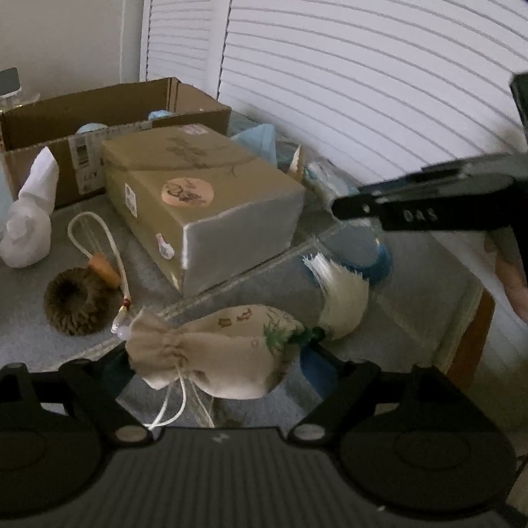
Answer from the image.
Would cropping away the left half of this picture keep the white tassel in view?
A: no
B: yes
B: yes

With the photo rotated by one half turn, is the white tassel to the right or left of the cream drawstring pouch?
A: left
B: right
A: left

